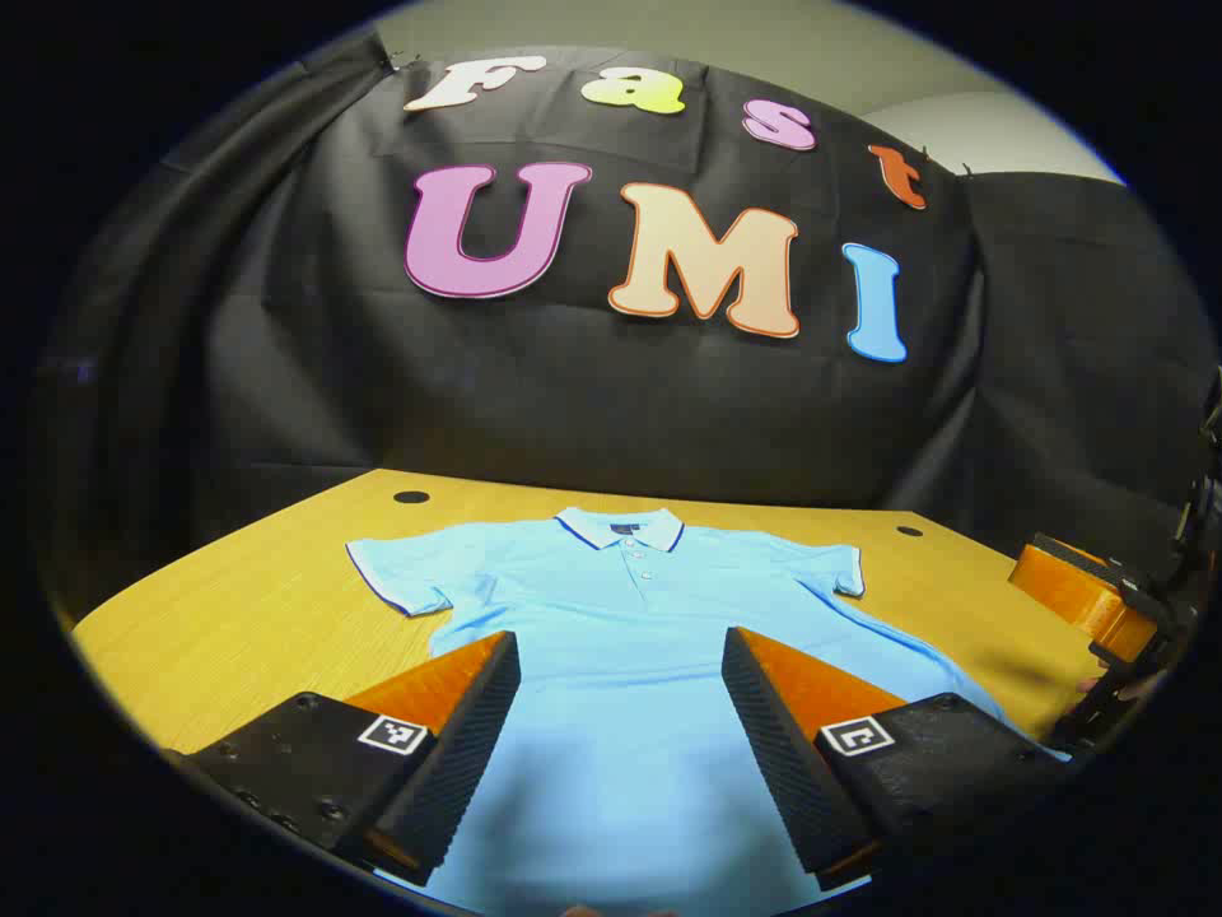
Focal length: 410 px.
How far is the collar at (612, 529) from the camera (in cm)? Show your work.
Real span: about 14.7 cm
Edge pixels: (566, 529), (682, 530)
Apparent span = sqrt((682 - 566)^2 + (530 - 529)^2) = 116 px
Distance = focal length * real span / apparent span = 410 * 14.7 / 116 = 52.0 cm
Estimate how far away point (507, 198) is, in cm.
51.9
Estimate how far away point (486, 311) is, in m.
0.58
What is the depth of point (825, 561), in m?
0.43
